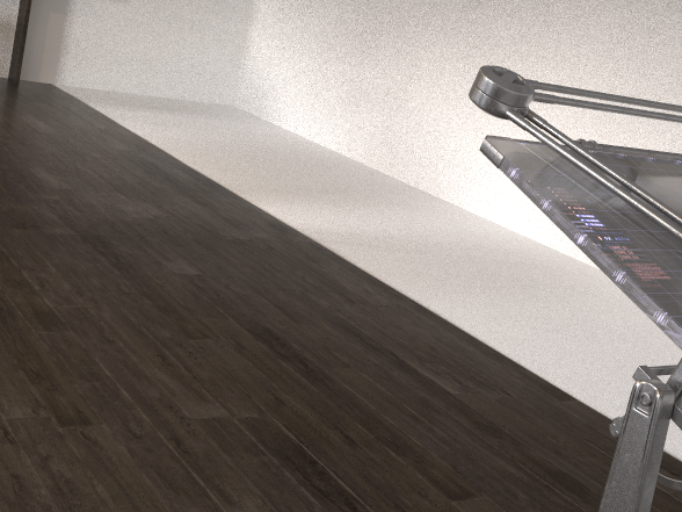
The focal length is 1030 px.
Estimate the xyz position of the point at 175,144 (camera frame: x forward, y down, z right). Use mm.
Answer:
(6382, -691, -1022)

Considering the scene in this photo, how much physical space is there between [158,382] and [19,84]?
525 cm

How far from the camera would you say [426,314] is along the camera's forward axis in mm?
3909

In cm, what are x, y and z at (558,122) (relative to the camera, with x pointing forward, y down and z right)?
(552, -72, 119)

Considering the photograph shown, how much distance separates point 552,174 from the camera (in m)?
1.81

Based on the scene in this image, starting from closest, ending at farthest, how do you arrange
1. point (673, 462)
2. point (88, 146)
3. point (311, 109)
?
point (673, 462), point (88, 146), point (311, 109)

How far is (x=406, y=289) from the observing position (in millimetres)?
4204

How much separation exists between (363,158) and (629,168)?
512 centimetres

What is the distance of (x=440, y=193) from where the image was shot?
6360 millimetres

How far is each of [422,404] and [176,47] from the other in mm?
5865

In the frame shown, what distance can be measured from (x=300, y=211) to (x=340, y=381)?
7.29 feet

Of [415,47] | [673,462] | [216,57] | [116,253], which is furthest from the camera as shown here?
[216,57]

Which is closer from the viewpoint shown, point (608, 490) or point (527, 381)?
point (608, 490)

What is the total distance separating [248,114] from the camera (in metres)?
8.37

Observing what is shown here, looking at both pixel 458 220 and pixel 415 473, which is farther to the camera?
pixel 458 220

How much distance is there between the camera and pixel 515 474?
270cm

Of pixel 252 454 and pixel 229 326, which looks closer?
pixel 252 454

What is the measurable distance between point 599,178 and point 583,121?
368cm

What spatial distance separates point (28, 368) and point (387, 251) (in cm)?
227

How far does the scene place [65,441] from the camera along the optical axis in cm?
242

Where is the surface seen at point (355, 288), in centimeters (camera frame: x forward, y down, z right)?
(406, 12, 6)

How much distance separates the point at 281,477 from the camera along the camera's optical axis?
8.03 feet

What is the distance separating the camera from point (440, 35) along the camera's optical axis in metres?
6.39
